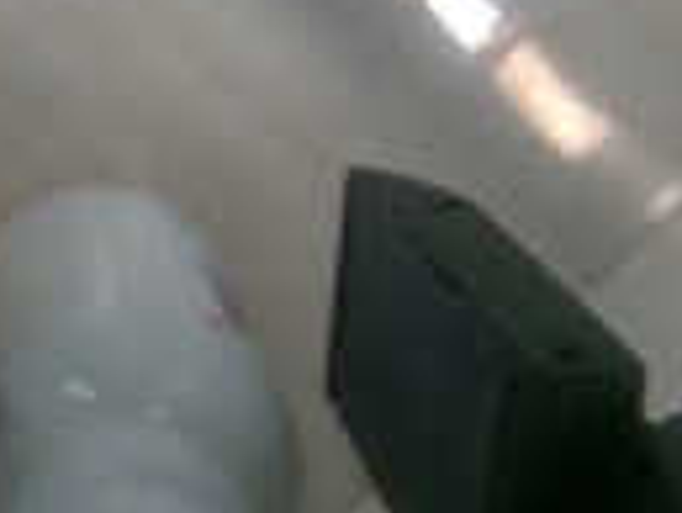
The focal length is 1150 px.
- Which is the far one, the spot at pixel (155, 103) or the spot at pixel (430, 362)?
- the spot at pixel (155, 103)
- Find the distance between the spot at pixel (97, 399) and the spot at pixel (430, 362).
- 1.0 in
- Please verify whether the lens is less than 9 in from the spot at pixel (261, 97).
- yes
- Which one is more in the foreground, the spot at pixel (97, 399) or the spot at pixel (631, 187)?
- the spot at pixel (97, 399)
